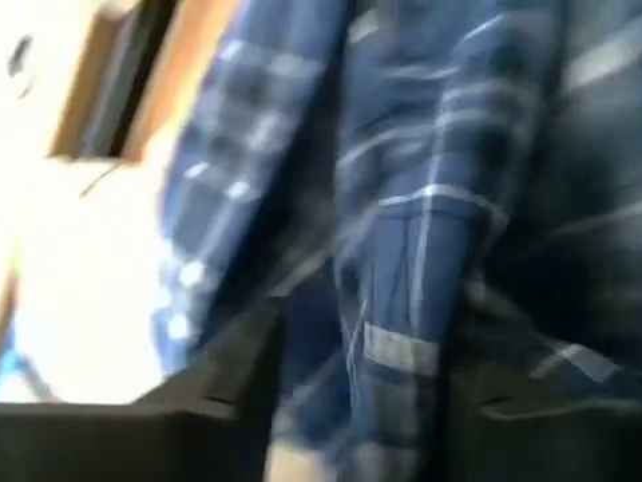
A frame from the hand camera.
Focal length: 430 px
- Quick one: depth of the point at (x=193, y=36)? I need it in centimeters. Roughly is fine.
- 34 cm
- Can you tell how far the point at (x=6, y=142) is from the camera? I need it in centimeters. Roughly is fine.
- 47 cm
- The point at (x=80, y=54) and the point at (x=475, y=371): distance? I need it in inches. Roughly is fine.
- 19 in
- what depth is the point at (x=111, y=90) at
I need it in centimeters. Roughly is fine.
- 40 cm
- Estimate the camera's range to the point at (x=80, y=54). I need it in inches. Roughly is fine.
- 16 in
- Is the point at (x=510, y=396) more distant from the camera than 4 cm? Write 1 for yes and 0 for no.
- 1
